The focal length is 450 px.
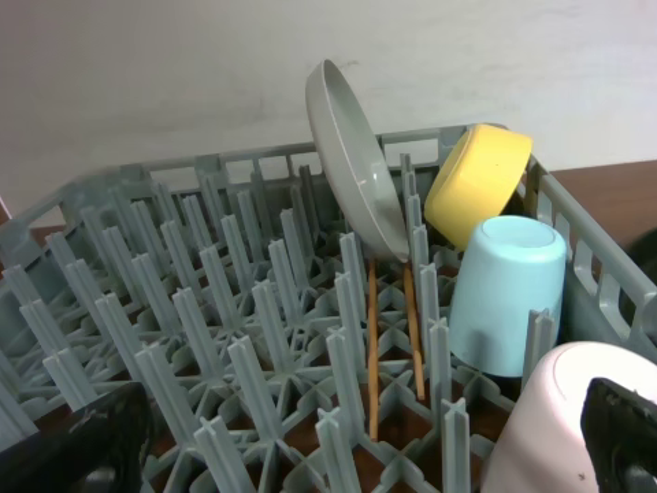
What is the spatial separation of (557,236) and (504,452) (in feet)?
0.439

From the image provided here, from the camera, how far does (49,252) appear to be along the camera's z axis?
0.467 metres

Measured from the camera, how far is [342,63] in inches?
21.77

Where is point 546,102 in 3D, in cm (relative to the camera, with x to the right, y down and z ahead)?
(28.2, -18.7, 54.7)

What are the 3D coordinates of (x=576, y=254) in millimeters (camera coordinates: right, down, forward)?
(163, 5, 276)

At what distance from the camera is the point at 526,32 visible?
511mm

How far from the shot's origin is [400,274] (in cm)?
40.9

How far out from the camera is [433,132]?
48.0 cm

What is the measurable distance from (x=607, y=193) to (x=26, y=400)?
60.6 centimetres

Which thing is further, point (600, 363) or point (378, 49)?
point (378, 49)

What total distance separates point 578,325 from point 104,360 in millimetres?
348

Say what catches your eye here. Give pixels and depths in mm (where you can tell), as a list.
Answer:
- chopsticks [372,341]: 321 mm
- blue cup [513,308]: 251 mm
- yellow bowl [481,185]: 345 mm
- rack [137,315]
- plate [357,156]
- pink cup [542,423]: 155 mm

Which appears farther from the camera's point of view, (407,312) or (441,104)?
(441,104)

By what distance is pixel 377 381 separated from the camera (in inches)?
11.56

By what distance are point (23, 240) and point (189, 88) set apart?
0.884ft

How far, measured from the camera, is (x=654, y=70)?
0.514 metres

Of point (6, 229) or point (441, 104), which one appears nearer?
point (6, 229)

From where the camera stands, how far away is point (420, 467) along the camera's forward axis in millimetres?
246
